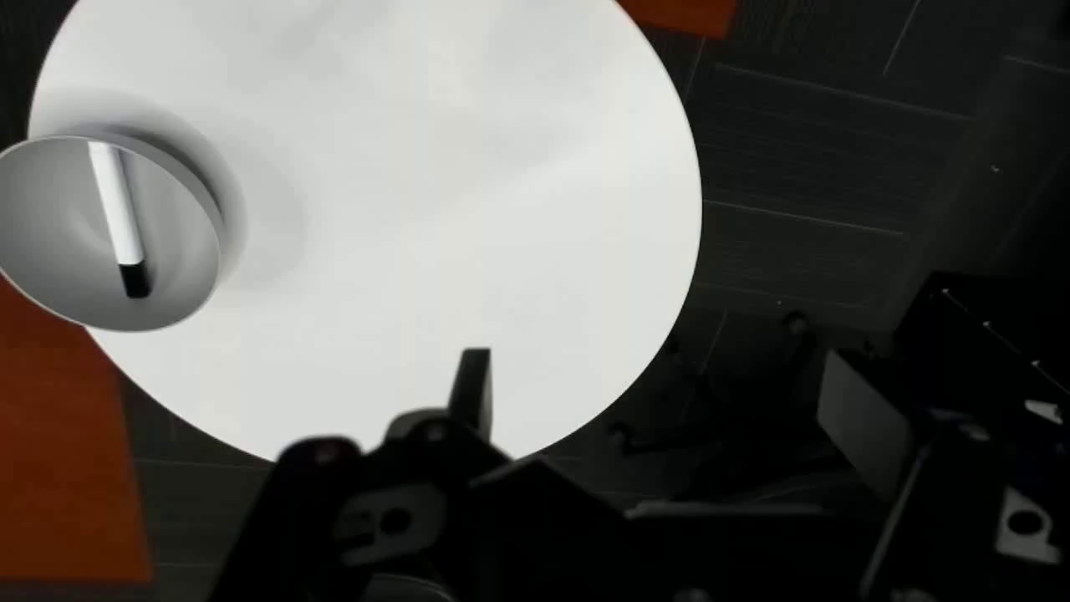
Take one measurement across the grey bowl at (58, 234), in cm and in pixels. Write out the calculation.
Real size ≈ 16.4 cm
Opposite edges: (114, 133), (114, 330)
Size in the image = 330 − 133 = 197 px
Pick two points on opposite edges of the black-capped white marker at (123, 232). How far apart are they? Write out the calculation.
Real size ≈ 14.0 cm
Opposite edges: (101, 141), (140, 297)
Size in the image = √((140 − 101)² + (297 − 141)²) = 161 px
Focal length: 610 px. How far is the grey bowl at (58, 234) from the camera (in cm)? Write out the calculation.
Depth = focal length × real size ÷ size in the image = 610 × 16.4 ÷ 197 = 50.8 cm
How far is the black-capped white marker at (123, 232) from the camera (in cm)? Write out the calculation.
Depth = focal length × real size ÷ size in the image = 610 × 14.0 ÷ 161 = 53.0 cm
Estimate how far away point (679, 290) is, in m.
0.633
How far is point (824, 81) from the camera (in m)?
1.220
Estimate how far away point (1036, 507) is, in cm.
11.1
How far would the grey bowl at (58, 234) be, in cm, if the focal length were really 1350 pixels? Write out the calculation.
Depth = focal length × real size ÷ size in the image = 1350 × 16.4 ÷ 197 = 112.4 cm
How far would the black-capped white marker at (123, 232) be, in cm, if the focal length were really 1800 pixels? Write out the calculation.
Depth = focal length × real size ÷ size in the image = 1800 × 14.0 ÷ 161 = 156.5 cm
